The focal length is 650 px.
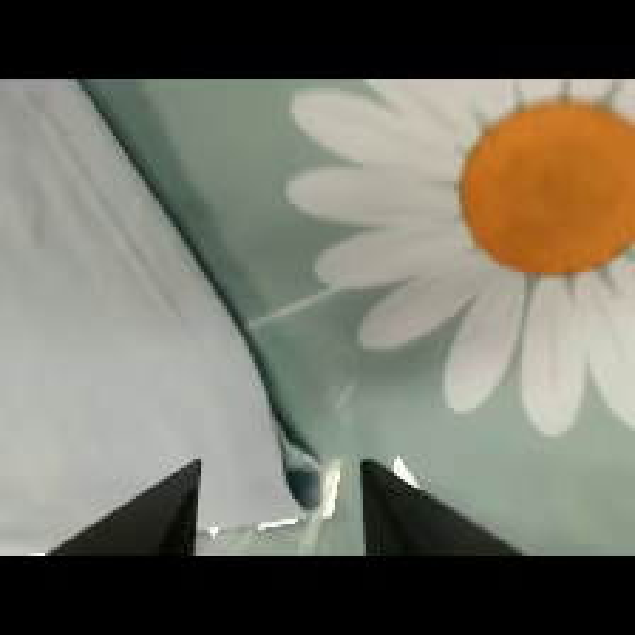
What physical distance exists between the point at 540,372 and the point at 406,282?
42mm

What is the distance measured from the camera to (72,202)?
8.24 inches

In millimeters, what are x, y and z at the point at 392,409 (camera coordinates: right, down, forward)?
(36, 17, 198)

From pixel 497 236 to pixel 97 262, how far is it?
128mm

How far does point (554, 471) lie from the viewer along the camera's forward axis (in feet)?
0.61

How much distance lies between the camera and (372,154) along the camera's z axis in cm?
16.0

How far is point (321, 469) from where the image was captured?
0.22 meters

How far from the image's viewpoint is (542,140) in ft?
0.47

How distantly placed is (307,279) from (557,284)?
0.07 metres

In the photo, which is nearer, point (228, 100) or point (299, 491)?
point (228, 100)

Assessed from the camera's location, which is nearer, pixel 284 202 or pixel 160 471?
pixel 284 202

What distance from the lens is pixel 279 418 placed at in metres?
0.22

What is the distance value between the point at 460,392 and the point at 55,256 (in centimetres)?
14.2

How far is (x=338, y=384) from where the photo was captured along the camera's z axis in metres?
0.20

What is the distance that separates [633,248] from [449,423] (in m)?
0.07

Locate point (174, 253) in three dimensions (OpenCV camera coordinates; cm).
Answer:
(-3.1, -3.1, 20.2)

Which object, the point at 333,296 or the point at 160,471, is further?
the point at 160,471

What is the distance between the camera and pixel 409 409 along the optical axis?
19.6 centimetres

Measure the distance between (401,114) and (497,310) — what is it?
2.16 inches

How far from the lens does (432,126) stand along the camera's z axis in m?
0.15

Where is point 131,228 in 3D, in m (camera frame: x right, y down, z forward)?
(-0.045, -0.039, 0.204)
